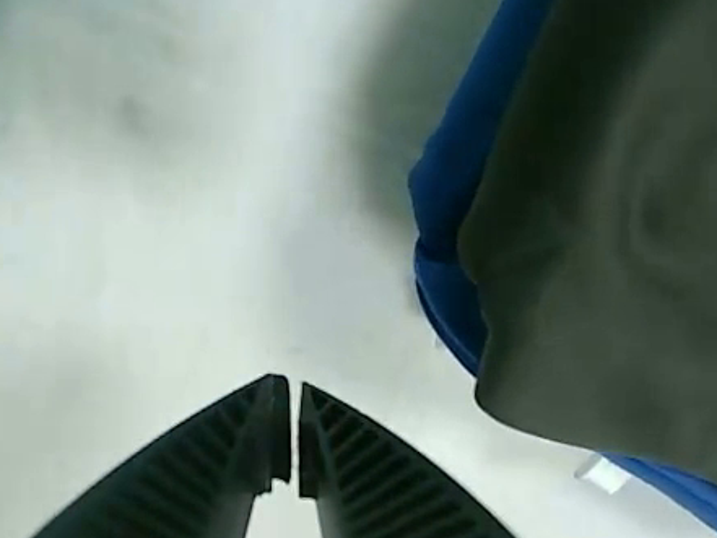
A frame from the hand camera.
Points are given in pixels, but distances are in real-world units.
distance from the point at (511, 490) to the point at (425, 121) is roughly 10.2 cm
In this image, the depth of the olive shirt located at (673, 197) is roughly 12.5 cm.
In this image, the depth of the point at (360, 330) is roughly 18.4 cm.
